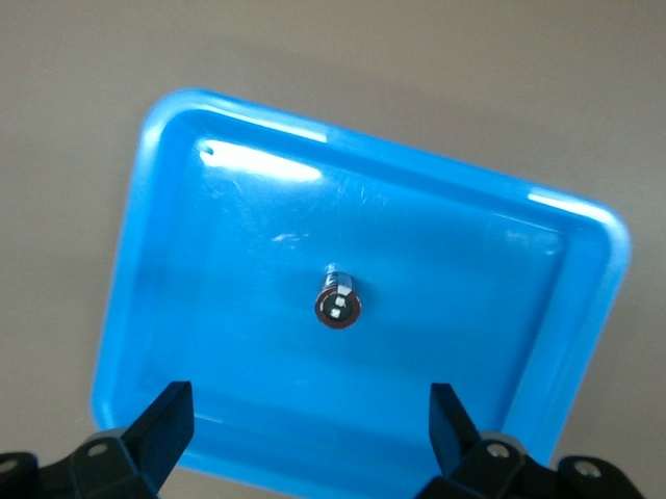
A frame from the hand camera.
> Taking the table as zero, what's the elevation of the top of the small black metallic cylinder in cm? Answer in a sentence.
Its top is 4.4 centimetres up.
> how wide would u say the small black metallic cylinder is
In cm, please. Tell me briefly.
Around 2.7 centimetres, I'd say.
